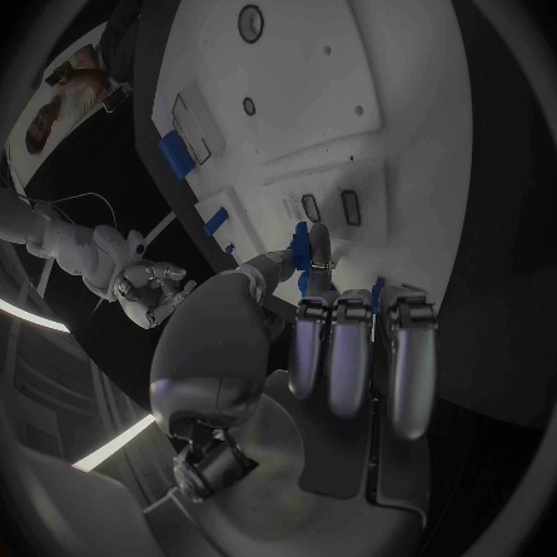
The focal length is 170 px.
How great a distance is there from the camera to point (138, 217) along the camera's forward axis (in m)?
0.845

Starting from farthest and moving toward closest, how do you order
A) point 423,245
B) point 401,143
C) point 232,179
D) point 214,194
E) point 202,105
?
point 214,194
point 232,179
point 202,105
point 423,245
point 401,143

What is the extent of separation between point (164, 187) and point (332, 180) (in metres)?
0.565

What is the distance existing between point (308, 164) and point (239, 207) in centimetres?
12.1

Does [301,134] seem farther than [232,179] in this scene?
No

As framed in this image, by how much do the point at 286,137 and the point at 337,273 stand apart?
0.121m

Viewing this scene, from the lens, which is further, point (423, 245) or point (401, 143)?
point (423, 245)

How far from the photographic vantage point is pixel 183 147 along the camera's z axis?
0.642 feet

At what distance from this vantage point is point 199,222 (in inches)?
16.84

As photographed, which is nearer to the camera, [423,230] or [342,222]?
[423,230]

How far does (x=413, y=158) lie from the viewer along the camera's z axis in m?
0.067

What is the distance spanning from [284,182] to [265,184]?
25mm

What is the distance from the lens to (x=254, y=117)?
10.7cm

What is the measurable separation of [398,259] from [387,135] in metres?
0.077

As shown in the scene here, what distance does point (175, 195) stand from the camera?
0.429 m

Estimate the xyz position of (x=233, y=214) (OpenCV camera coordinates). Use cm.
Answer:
(-6.1, -6.9, 22.0)

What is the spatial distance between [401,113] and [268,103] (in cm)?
8.5

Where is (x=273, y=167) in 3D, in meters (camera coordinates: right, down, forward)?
(-0.005, -0.081, 0.142)

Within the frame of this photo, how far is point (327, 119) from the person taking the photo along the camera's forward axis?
8.0cm

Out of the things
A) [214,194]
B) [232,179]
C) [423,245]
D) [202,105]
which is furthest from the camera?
[214,194]

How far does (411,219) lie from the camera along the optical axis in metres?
0.090

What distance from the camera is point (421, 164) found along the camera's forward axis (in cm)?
6.6

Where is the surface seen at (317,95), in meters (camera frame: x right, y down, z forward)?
(0.021, -0.083, 0.073)
